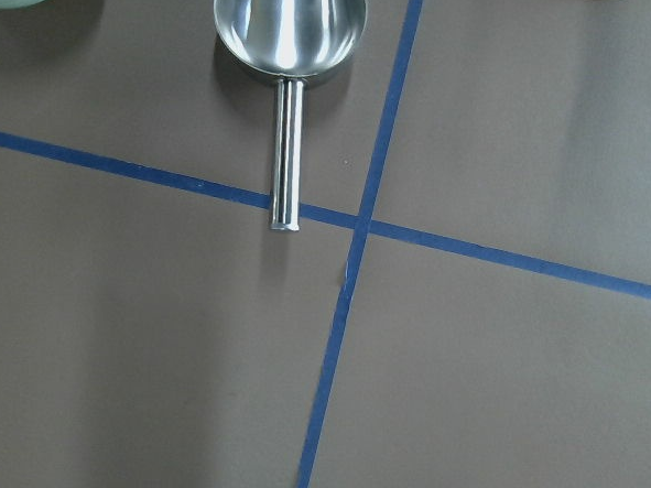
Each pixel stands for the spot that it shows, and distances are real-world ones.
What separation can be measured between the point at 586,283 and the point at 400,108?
0.189 meters

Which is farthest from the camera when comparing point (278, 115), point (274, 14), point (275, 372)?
point (275, 372)

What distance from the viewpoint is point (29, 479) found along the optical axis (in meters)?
0.349

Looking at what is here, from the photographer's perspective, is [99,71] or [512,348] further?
[512,348]

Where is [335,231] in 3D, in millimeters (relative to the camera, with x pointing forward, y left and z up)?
(363, -7, 9)

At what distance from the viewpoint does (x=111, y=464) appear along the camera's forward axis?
1.158 feet

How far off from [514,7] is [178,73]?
0.247 metres

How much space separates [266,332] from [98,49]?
8.96 inches

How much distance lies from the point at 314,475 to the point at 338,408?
0.051m

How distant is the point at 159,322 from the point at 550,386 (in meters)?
0.287

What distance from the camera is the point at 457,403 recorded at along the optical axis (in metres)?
0.372

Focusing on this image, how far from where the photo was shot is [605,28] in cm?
37.6

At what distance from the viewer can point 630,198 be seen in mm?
380

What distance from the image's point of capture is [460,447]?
0.373m

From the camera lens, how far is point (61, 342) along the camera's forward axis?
349 mm

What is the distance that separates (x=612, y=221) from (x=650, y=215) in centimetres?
3.0

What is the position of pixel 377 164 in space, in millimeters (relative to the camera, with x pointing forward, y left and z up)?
(364, -37, 57)

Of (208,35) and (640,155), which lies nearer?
(208,35)

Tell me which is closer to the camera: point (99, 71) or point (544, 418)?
point (99, 71)

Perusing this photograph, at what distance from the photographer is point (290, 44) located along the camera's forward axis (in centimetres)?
33.8

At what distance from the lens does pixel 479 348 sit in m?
0.373

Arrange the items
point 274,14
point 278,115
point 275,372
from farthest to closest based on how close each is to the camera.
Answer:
point 275,372 > point 274,14 > point 278,115

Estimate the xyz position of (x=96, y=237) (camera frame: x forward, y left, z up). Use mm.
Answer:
(349, 158, 5)
